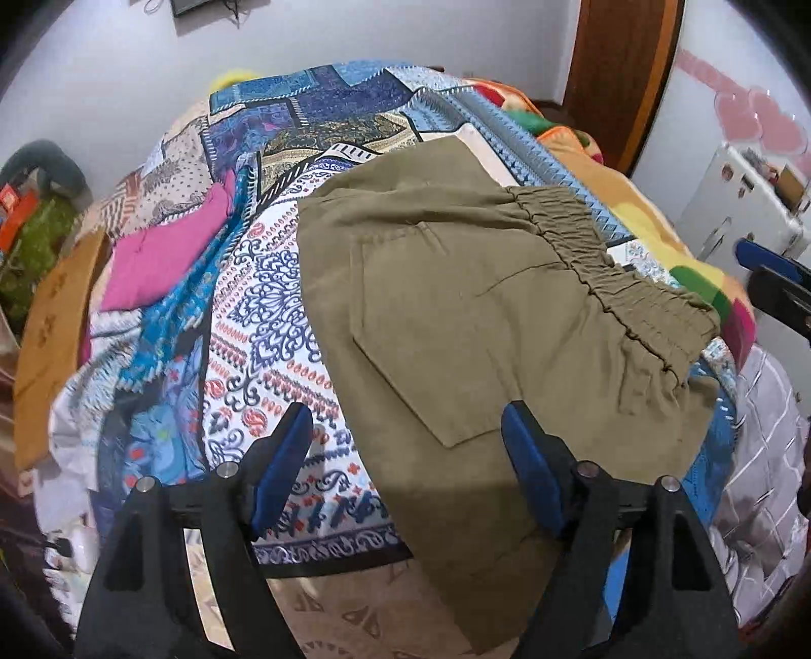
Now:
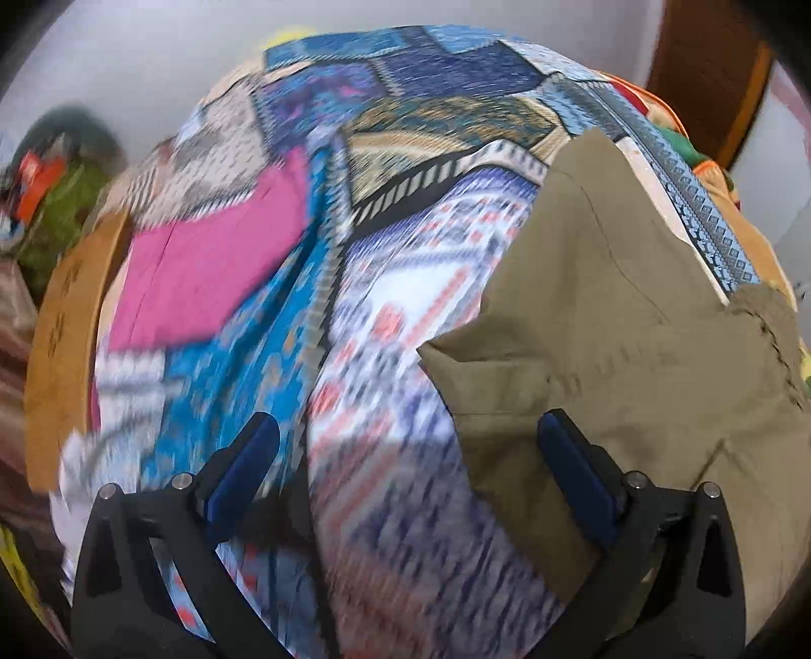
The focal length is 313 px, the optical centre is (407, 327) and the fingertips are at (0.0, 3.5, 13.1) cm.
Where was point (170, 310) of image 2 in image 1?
[146, 277]
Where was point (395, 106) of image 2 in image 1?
[289, 133]
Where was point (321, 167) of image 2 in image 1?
[242, 177]
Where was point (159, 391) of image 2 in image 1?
[137, 328]
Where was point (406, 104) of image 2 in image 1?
[296, 131]
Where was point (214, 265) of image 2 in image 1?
[176, 246]
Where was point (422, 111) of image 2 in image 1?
[302, 134]
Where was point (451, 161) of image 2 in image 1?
[309, 161]
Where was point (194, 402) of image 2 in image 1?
[160, 319]
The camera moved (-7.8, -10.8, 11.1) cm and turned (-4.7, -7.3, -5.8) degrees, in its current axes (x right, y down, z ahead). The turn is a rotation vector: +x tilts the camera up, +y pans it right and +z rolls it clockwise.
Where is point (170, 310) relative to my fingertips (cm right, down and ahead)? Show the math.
In image 1: (146, 277)
Lens distortion: too large to triangulate
Depth ≈ 22.3 cm
Right of the camera ≈ -21.5 cm
Down from the camera ≈ -1.5 cm
From the fingertips = (right, down, depth) - fingertips = (-21.5, -1.5, 22.3) - (0.0, 3.5, 13.1) = (-21.5, -5.0, 9.2) cm
Between the fingers? no
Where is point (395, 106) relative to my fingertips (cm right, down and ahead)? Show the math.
In image 1: (289, 133)
Lens distortion: too large to triangulate
Depth ≈ 21.6 cm
Right of the camera ≈ -1.0 cm
Down from the camera ≈ -18.6 cm
From the fingertips = (right, down, depth) - fingertips = (-1.0, -18.6, 21.6) - (0.0, 3.5, 13.1) = (-1.0, -22.1, 8.5) cm
Between the fingers? no
